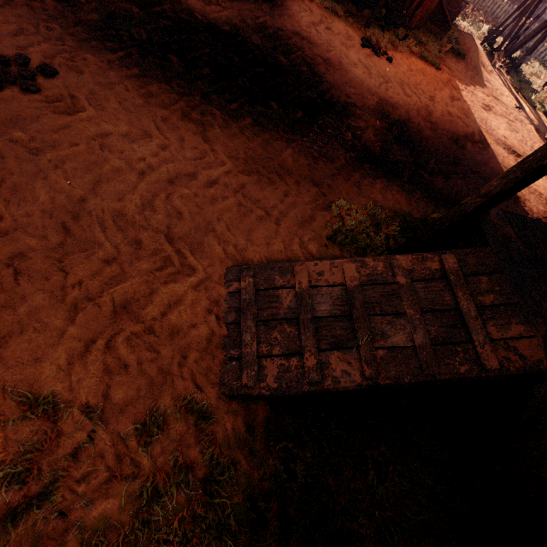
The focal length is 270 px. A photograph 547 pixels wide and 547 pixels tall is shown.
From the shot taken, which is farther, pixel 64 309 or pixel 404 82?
pixel 404 82

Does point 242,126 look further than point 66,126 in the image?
Yes

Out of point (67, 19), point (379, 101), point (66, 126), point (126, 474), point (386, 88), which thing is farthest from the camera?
point (386, 88)

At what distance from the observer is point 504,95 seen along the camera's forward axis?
9266mm

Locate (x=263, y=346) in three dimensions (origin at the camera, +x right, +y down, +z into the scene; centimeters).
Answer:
(-8, 58, 216)

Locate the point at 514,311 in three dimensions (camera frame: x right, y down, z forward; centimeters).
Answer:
(193, 30, 219)

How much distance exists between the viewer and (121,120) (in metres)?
2.79

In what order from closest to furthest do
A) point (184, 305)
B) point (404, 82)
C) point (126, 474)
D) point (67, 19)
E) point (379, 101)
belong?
point (126, 474)
point (184, 305)
point (67, 19)
point (379, 101)
point (404, 82)

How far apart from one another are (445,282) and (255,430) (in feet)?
6.42

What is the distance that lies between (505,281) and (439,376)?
1039mm

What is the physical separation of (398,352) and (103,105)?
3632 millimetres

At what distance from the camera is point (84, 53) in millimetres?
3020

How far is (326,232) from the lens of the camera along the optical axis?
124 inches

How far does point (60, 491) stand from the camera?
4.93 feet

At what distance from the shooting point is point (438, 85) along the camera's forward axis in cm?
716

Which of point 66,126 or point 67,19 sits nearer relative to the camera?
point 66,126

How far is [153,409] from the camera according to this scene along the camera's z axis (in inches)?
70.5

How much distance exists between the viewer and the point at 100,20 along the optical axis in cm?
337

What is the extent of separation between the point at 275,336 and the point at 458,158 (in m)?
5.73

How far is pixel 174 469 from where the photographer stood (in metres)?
1.63

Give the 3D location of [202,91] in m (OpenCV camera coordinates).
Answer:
(-0.90, -2.34, 3.50)

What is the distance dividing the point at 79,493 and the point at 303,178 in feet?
11.3

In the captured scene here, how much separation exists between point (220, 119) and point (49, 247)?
2.38 metres
